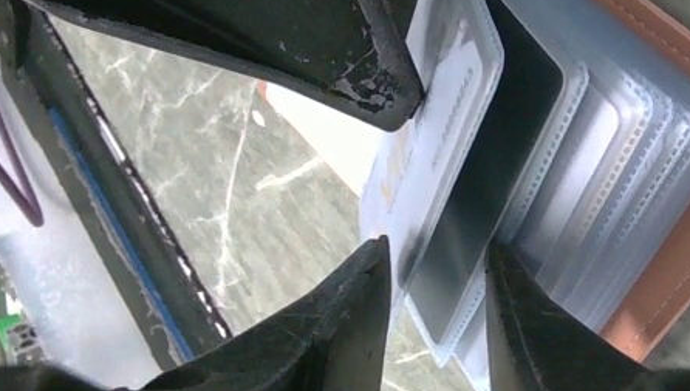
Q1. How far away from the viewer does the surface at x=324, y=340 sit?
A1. Somewhere near 9.0 cm.

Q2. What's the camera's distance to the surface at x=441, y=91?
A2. Roughly 14.1 cm from the viewpoint.

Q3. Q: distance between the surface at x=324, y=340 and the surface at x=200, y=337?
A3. Around 32.6 cm, point to point.

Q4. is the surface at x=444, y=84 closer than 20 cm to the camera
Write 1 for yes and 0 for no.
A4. 1

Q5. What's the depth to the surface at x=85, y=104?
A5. Looks like 43.2 cm.

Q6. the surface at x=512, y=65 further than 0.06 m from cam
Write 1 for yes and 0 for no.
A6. 1

